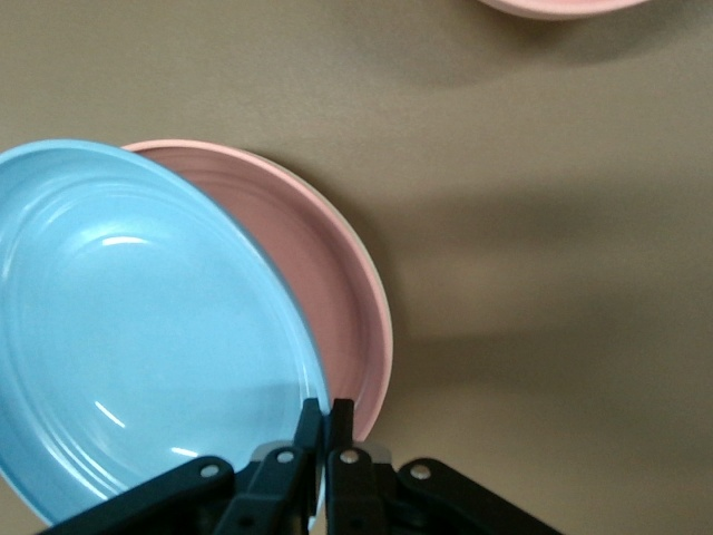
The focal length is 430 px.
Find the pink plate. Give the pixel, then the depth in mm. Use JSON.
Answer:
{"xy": [341, 301], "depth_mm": 217}

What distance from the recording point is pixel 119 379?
167 mm

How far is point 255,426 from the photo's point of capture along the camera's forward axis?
0.163 metres

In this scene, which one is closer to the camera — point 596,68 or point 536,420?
point 596,68

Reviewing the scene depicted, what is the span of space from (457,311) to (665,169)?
118 millimetres

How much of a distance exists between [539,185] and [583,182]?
20 millimetres

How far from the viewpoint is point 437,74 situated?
202 millimetres

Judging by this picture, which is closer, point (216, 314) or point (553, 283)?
point (216, 314)

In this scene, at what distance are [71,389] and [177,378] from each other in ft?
0.152

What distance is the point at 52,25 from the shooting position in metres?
0.224

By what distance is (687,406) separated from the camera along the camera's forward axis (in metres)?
0.223

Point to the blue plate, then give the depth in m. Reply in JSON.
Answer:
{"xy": [144, 334], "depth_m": 0.162}

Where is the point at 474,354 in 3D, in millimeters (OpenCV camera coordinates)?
(62, 47, 234)

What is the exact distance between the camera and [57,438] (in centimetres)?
17.4

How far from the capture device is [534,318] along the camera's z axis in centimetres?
22.4

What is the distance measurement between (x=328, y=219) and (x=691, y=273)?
178 mm

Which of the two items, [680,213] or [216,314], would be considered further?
[680,213]

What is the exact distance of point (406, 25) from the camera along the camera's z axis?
19.8cm

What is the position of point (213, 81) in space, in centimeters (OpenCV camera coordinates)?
(-7.5, -9.6, 21.9)
